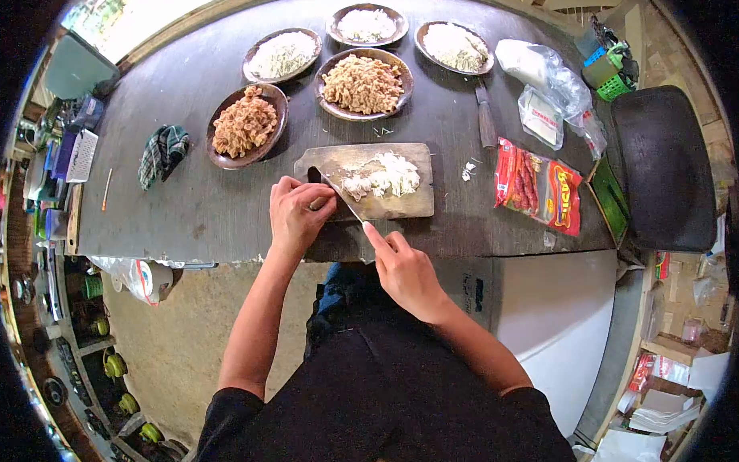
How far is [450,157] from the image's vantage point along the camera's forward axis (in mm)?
431

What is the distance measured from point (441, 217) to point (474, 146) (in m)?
0.161

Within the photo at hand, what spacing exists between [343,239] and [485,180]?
29.1 cm

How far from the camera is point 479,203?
427 mm

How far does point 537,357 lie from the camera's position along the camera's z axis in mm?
520

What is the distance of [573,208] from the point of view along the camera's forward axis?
417mm

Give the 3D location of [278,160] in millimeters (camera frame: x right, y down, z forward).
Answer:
(-170, -133, 427)

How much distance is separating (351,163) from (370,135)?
0.232 feet

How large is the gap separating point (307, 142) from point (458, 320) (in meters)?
0.396

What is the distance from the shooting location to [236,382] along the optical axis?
0.272 m

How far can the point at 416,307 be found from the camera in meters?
0.325

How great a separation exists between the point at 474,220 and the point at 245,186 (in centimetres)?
43.6

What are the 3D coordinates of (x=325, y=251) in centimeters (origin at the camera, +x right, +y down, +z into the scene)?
(-7.7, 3.4, 41.9)

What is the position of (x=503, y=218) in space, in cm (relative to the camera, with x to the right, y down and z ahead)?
(26.0, -2.6, 42.5)

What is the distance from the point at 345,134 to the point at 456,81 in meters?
0.275

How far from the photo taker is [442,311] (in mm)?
323

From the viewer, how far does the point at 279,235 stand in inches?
13.48

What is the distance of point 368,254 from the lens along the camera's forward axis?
42.0 centimetres
